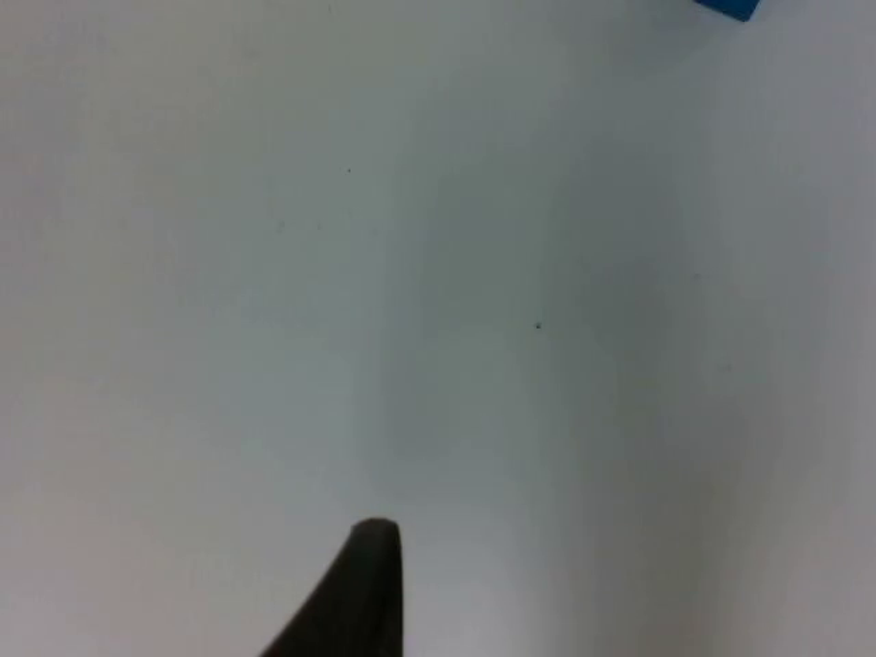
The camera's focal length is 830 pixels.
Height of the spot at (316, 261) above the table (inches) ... 0.0
